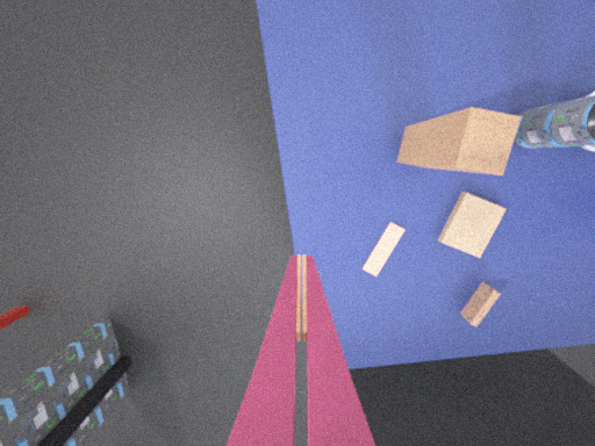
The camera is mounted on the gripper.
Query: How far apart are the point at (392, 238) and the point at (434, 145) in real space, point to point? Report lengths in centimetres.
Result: 18.3
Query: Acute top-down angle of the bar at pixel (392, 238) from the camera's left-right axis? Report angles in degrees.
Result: 62
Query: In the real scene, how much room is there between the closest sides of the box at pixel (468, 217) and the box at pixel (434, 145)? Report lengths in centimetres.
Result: 6.5
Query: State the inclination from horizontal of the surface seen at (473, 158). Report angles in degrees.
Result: 0
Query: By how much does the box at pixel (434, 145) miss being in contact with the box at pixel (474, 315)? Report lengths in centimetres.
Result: 20.1
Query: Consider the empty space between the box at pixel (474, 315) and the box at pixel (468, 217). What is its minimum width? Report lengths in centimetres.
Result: 4.5
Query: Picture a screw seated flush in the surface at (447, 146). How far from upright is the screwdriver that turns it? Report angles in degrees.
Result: 90
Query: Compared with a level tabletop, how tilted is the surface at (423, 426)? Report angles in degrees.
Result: 90
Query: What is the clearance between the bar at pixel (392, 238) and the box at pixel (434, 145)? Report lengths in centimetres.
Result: 8.8
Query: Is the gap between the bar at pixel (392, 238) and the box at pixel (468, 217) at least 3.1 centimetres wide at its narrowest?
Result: Yep
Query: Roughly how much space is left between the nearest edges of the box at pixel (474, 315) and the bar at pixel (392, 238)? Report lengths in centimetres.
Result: 14.8
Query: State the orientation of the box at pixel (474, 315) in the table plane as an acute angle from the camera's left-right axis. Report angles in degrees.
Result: 62
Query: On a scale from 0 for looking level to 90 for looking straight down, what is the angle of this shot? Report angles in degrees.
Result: 78
